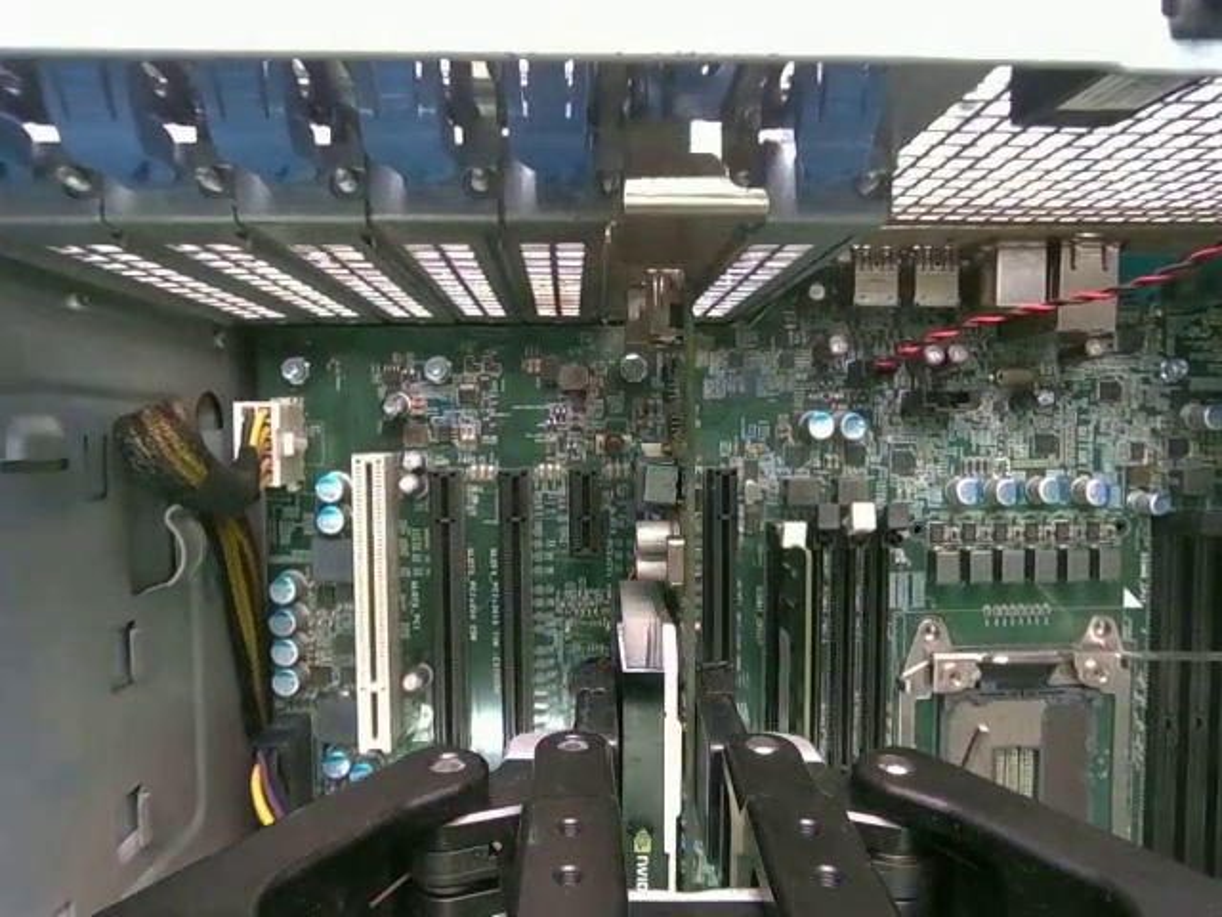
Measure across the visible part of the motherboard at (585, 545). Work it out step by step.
True span ≈ 27.8 cm
Edges: (268, 541), (1158, 555)
Span in the image = sqrt((1158 - 268)^2 + (555 - 541)^2) = 890 px
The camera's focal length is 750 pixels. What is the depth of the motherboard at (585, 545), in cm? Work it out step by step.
Depth = focal length * true span / span in the image = 750 * 27.8 / 890 = 23.4 cm
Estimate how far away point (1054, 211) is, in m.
0.181
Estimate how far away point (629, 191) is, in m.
0.114
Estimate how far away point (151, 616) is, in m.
0.178
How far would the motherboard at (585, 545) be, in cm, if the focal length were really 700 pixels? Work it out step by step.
Depth = focal length * true span / span in the image = 700 * 27.8 / 890 = 21.9 cm
